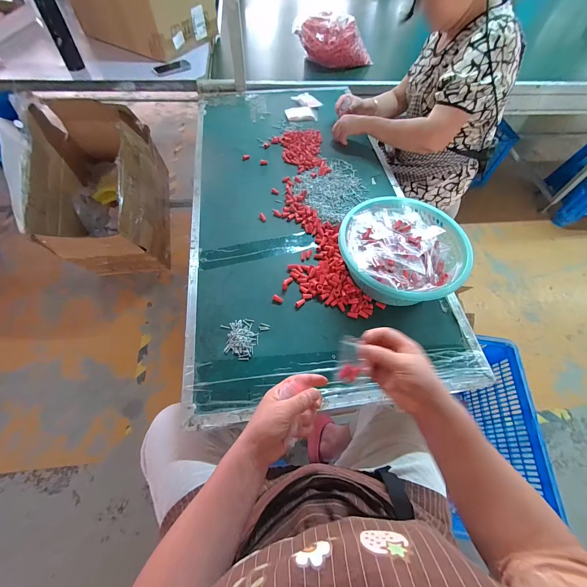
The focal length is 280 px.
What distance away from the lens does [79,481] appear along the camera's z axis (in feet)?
3.462

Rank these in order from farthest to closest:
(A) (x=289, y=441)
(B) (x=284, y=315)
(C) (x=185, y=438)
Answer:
(B) (x=284, y=315) → (C) (x=185, y=438) → (A) (x=289, y=441)

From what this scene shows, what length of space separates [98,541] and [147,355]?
0.680m

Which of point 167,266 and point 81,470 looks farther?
point 167,266

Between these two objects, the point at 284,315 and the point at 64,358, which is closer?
the point at 284,315

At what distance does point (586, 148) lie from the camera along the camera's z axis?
1701mm

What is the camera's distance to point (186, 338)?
574 mm

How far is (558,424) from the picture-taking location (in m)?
1.229

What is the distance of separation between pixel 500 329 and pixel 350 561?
5.280ft

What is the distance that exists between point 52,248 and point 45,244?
36mm

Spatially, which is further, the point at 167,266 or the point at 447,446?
the point at 167,266

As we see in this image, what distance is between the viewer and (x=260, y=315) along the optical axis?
1.988 ft

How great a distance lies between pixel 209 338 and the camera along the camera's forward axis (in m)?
0.576

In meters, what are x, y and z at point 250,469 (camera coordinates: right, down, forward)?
(-0.053, 0.217, 0.344)

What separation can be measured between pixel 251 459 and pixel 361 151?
37.59 inches

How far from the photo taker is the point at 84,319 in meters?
1.496

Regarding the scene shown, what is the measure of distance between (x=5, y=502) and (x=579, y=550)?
159.8 cm

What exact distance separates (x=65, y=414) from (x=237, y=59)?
153.2cm

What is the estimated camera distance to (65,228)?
4.216 ft

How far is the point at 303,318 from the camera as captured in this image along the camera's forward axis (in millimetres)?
611

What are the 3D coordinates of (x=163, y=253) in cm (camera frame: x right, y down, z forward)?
(-68.5, -20.9, 147.0)

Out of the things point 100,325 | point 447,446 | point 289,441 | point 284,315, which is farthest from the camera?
point 100,325

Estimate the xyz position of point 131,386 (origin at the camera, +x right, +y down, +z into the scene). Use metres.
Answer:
(-0.705, 0.408, 1.220)
